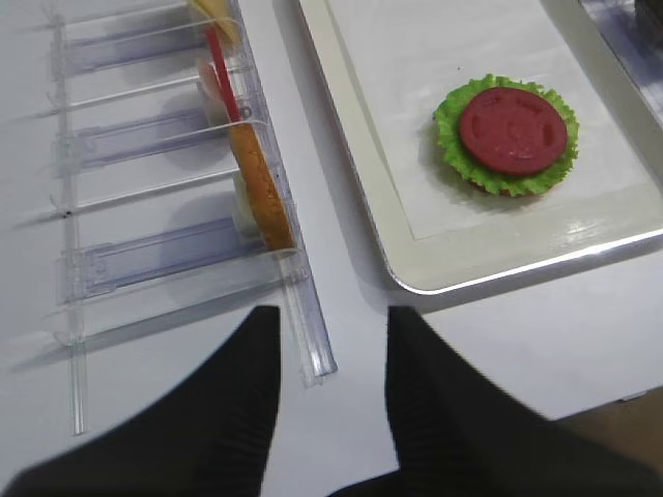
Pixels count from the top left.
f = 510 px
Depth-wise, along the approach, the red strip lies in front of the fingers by 12 in.
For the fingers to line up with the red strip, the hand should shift 4 in left.
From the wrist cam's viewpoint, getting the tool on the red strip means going up.
